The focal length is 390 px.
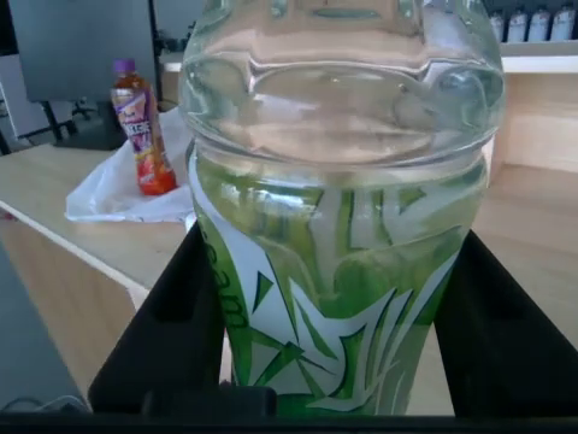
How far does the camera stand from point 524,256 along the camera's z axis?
0.427 meters

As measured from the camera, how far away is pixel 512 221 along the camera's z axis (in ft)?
1.604

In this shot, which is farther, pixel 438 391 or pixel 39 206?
pixel 39 206

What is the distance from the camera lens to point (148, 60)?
3.184 feet

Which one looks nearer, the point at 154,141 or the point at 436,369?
the point at 436,369

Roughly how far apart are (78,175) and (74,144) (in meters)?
0.269

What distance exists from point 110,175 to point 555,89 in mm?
713

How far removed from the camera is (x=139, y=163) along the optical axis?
707 millimetres

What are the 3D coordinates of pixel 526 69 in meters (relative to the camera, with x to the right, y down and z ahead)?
(0.294, -0.183, 0.485)

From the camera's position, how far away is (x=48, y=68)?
1.173 metres

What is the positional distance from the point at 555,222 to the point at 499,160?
0.163 m

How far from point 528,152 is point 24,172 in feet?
3.480

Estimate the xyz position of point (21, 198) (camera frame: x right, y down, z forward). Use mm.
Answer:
(-528, -37, 793)

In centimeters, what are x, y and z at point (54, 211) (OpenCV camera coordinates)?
(-42.0, -1.0, 72.0)

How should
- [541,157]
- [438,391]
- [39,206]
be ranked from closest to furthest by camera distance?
[438,391]
[541,157]
[39,206]

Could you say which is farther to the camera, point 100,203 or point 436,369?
point 100,203

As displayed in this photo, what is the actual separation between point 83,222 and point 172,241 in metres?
0.196

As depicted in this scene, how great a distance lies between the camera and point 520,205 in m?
0.517

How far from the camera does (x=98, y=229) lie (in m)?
0.632

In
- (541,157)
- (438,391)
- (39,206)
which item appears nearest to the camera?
(438,391)

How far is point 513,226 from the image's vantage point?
0.481 metres

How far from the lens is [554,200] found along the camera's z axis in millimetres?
516

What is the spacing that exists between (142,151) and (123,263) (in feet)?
0.770
